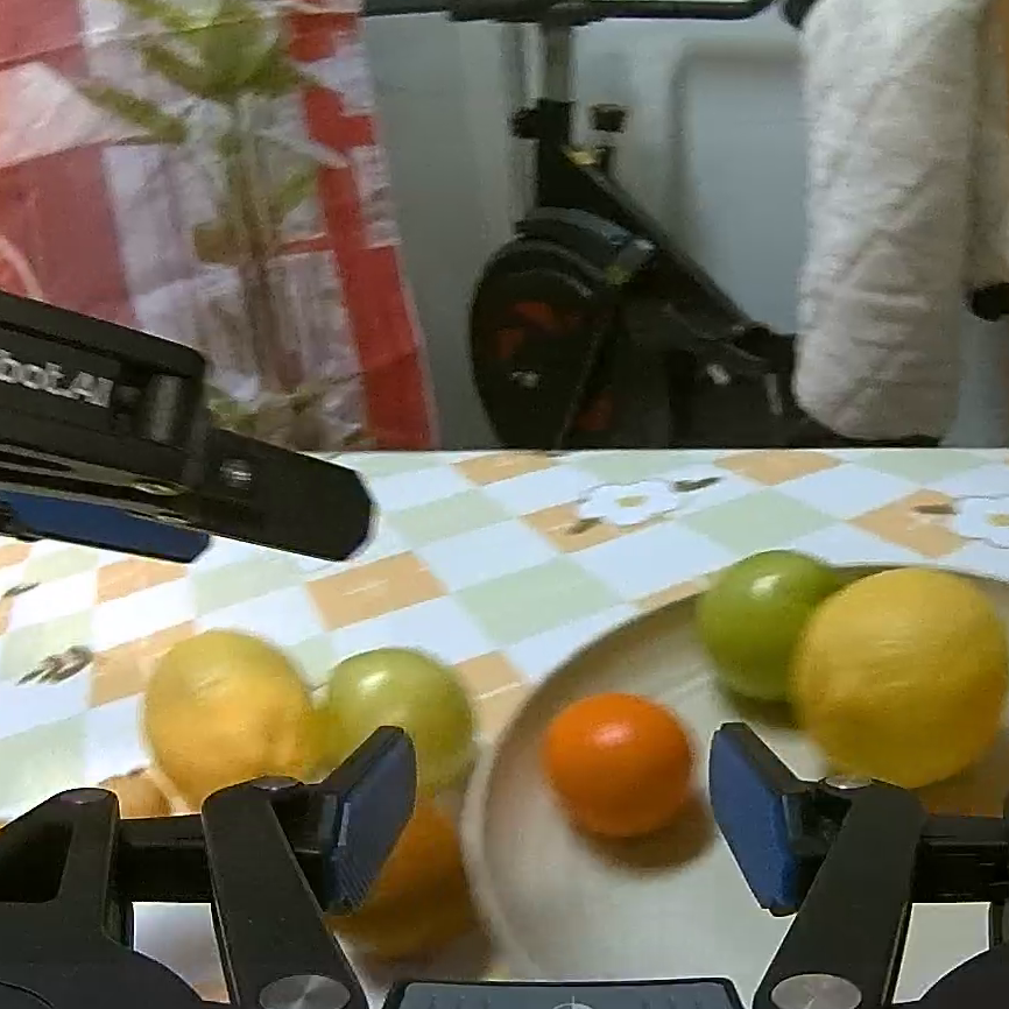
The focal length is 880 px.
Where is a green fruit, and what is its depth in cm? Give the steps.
Position in the image: (754, 609)
Edge pixels: (723, 685), (792, 551)
Span in the image = √((792 - 723)² + (685 - 551)²) = 151 px
True span ≈ 4.5 cm
Depth = focal length · true span / span in the image = 880 · 4.5 / 151 = 26.2 cm
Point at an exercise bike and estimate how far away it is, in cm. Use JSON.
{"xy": [605, 336], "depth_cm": 125.7}
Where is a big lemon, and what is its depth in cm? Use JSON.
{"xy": [230, 714], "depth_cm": 23.2}
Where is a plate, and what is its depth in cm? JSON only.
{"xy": [573, 909], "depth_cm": 19.8}
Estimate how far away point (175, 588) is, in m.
0.42
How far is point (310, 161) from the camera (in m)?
1.04
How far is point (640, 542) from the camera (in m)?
0.39
